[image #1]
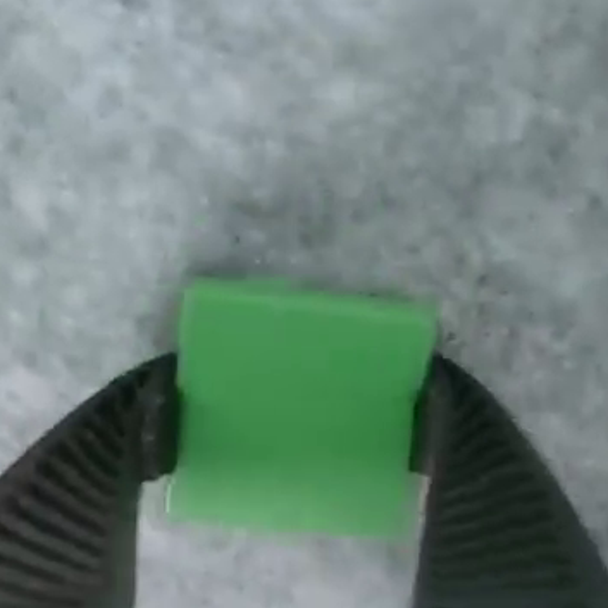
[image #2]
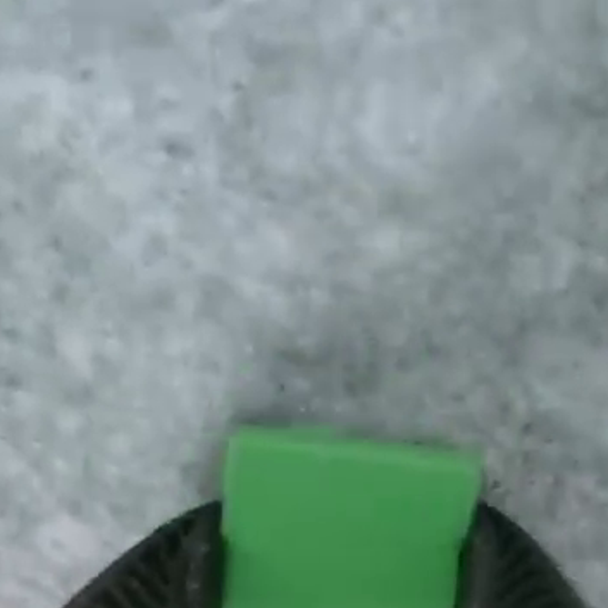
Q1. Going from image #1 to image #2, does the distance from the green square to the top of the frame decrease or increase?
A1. increase

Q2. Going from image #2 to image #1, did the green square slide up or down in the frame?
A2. up

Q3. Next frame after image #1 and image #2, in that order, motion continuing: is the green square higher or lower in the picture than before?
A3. lower

